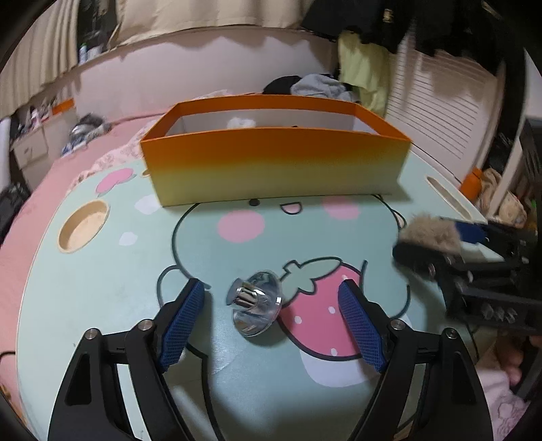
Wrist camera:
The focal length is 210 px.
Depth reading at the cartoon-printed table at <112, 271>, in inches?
~5.5 inches
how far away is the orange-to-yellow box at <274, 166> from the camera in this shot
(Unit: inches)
~6.5 inches
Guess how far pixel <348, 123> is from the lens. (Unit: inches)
~10.1 inches
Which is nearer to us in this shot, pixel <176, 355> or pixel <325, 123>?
Pixel <176, 355>
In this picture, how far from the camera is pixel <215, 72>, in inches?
~40.8 inches
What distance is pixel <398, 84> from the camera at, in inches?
~25.9 inches
